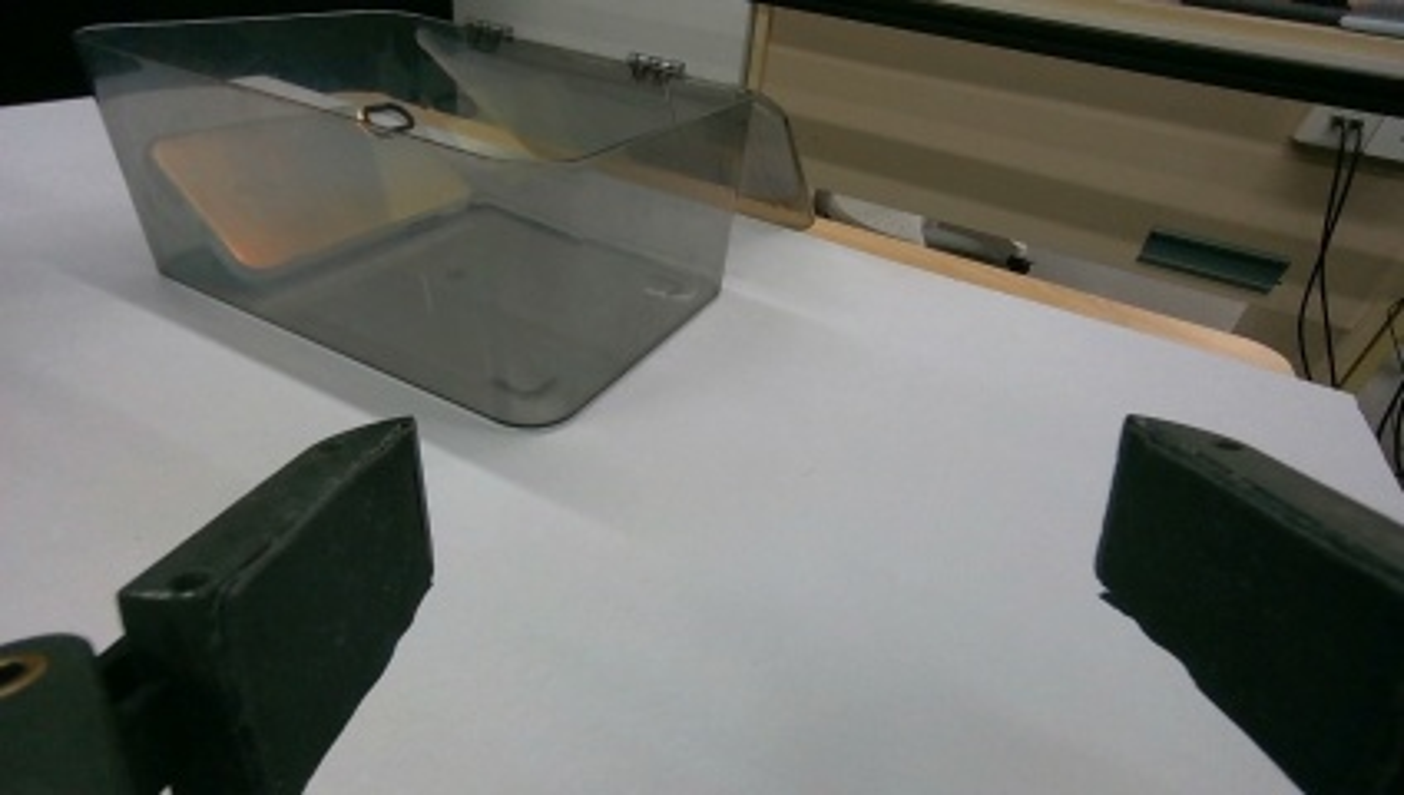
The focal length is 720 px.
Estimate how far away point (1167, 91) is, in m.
1.13
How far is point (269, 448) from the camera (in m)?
0.24
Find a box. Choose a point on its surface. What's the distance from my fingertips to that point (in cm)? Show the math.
Where the fingertips would meet: pixel (757, 439), depth ≈ 11.2 cm
Box: pixel (448, 213), depth ≈ 22.2 cm
Forward = object depth − fingertip depth = 22.2 − 11.2 = 11.0 cm
Right of the fingertips ≈ -8.7 cm
Down from the fingertips ≈ -6.3 cm
Straight-line distance = √(forward² + right² + down²) = √(11.0² + (-8.7)² + (-6.3)²) = 15.4 cm
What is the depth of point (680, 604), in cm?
20.4
